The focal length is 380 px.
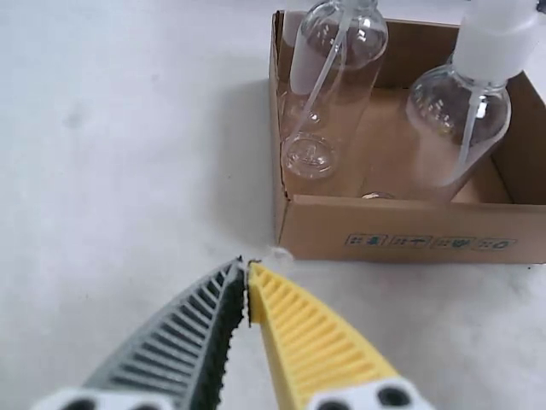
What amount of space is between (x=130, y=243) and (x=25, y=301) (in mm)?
69

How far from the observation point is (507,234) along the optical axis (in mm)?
248

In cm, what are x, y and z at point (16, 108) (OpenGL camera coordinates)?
(-21.7, 8.3, -32.6)

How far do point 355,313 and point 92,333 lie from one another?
16.1 centimetres

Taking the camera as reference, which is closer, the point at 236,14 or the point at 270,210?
the point at 270,210

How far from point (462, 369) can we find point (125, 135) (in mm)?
295

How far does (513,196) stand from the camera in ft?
1.034

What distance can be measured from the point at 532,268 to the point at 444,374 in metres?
0.114

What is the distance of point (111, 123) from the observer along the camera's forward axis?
0.324 m

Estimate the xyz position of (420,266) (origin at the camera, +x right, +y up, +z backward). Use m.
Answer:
(0.105, -0.043, -0.277)

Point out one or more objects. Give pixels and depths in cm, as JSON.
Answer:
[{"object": "cardboard box", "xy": [316, 225], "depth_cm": 23.9}]

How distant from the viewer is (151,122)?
32.8 cm

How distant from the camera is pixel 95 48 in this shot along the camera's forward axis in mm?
384

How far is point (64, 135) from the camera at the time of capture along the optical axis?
1.025ft

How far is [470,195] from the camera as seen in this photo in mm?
315

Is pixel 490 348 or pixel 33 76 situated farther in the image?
pixel 33 76

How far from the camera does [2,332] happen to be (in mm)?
221
